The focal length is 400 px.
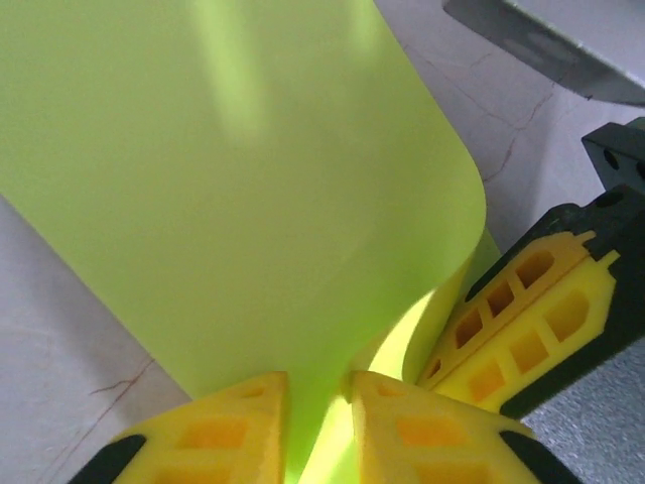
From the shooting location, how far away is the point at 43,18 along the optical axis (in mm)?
74

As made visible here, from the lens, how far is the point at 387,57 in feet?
0.356

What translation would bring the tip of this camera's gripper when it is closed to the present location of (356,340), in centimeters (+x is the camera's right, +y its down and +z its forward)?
(1.0, -1.0, 1.1)

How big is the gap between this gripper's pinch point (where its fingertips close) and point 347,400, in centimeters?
1.2

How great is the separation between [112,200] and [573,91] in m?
0.159

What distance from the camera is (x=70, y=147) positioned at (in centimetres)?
7.6

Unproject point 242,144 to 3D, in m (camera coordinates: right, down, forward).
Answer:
(-0.017, -0.023, 0.091)

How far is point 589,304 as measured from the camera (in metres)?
0.076

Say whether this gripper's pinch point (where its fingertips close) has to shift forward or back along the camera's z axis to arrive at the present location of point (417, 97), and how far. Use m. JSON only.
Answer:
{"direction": "forward", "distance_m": 0.020}

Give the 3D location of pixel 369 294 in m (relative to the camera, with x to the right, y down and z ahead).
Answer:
(0.014, 0.014, 0.105)

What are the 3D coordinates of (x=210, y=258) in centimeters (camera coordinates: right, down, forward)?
(-2.4, 0.3, 8.8)

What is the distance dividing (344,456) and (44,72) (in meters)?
0.107

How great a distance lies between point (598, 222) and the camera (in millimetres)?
89

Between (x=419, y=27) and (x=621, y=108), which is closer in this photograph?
(x=419, y=27)

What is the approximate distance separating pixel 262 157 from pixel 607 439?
0.089m

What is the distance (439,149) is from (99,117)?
8.8 centimetres

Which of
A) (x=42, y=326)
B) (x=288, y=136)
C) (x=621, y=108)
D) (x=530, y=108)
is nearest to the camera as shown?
(x=42, y=326)

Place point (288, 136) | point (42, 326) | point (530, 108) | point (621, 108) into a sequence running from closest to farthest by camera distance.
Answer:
point (42, 326) < point (288, 136) < point (530, 108) < point (621, 108)

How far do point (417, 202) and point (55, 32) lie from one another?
0.092m

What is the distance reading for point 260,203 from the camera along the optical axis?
0.305 ft

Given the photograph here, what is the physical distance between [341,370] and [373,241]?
1.36 inches

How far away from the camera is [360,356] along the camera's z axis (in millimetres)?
104

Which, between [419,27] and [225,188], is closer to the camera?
[225,188]

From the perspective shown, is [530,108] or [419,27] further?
[530,108]

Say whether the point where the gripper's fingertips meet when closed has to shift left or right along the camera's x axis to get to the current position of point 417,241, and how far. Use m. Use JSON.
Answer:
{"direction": "right", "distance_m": 0.028}

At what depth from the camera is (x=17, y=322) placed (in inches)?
2.85

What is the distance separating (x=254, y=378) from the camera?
3.35 inches
